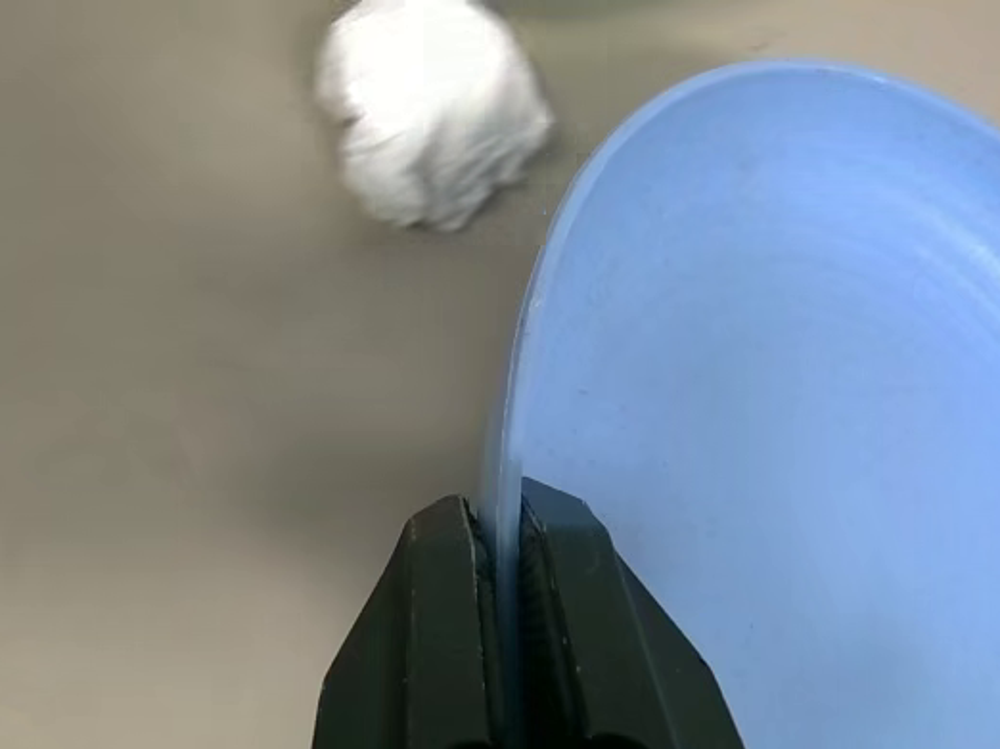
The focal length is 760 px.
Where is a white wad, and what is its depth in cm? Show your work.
Position in the image: (430, 85)
Edge pixels: (341, 145), (527, 64)
Apparent size = √((527 - 341)² + (145 - 64)²) = 203 px
Real size ≈ 3.9 cm
Distance = focal length × real size / apparent size = 760 × 3.9 / 203 = 14.6 cm
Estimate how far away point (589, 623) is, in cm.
6.7
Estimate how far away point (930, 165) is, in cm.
15.9
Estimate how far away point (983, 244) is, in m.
0.167
